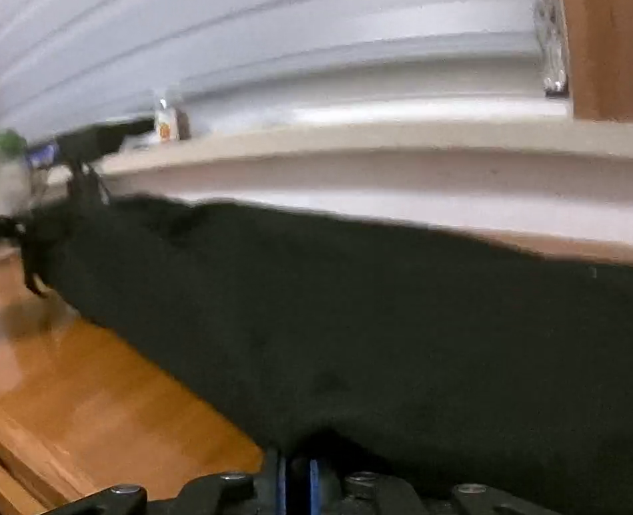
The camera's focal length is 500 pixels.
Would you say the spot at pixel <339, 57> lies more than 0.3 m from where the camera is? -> Yes.
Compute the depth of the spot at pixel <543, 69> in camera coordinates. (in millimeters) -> 485 mm.
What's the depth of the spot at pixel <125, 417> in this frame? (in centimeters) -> 25 cm.
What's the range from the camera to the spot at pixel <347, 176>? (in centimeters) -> 57 cm.
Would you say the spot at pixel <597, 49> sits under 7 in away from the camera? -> No.
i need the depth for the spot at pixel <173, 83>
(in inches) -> 30 in.
